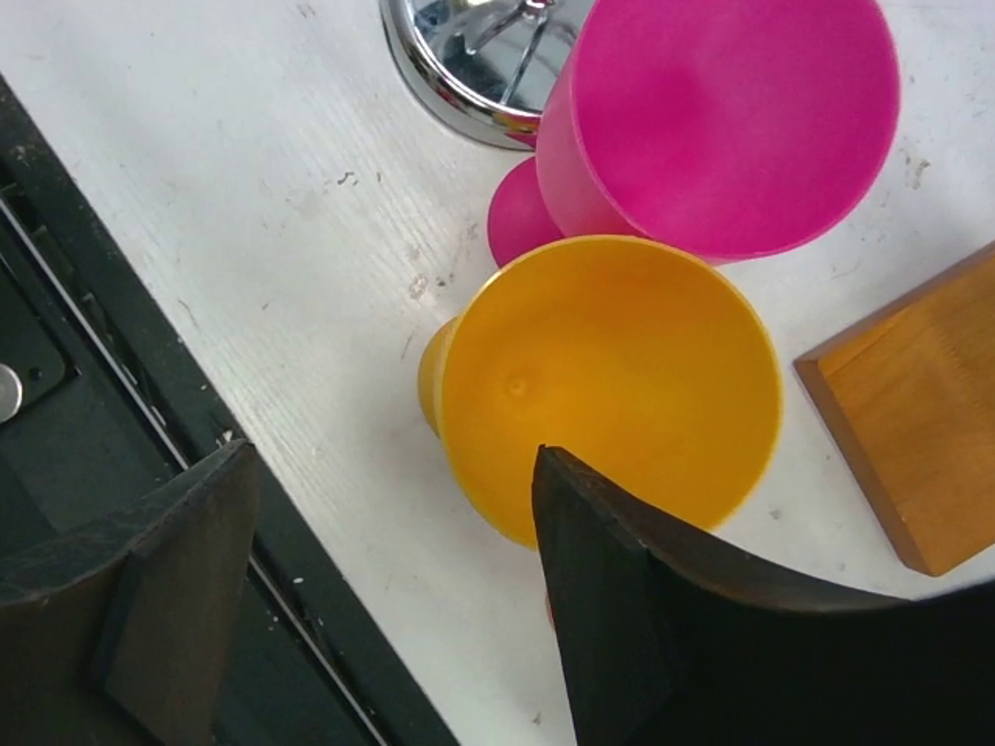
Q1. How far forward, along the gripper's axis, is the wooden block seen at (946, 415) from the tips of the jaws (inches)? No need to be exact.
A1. 4

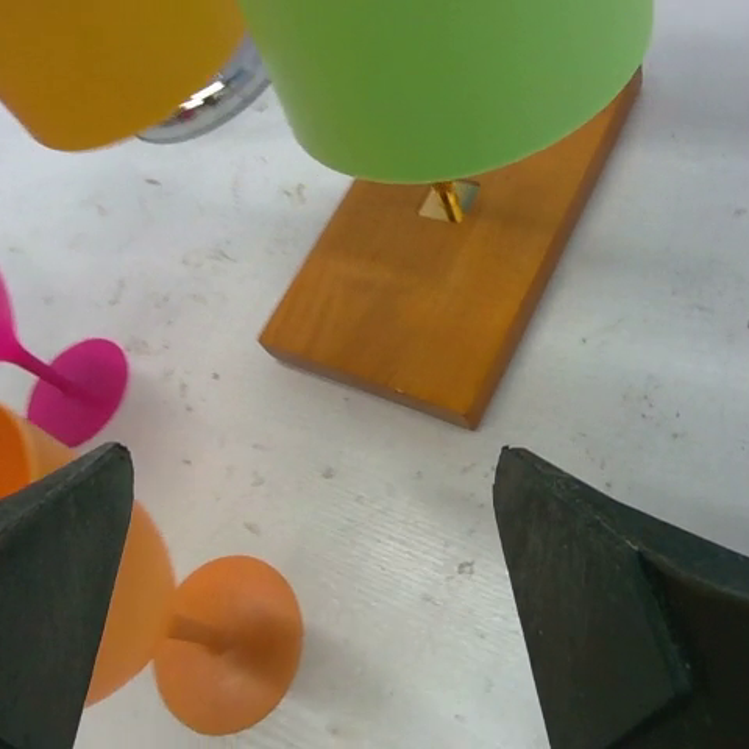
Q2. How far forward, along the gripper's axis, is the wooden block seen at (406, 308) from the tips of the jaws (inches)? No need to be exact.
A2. 6

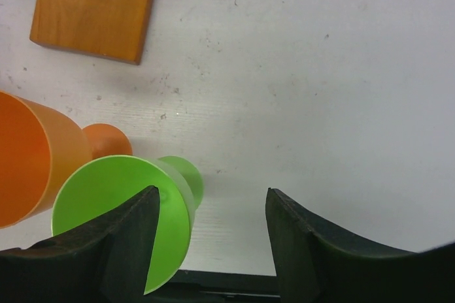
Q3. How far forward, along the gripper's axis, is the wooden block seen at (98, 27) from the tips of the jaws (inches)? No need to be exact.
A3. 9

